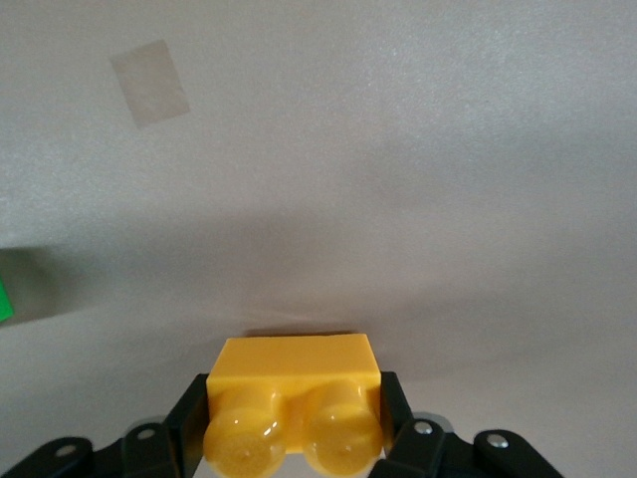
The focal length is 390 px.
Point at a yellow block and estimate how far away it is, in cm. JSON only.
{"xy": [302, 393], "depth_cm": 13.5}
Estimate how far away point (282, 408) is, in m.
0.133
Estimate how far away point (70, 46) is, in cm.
15.3
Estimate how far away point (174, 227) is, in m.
0.168
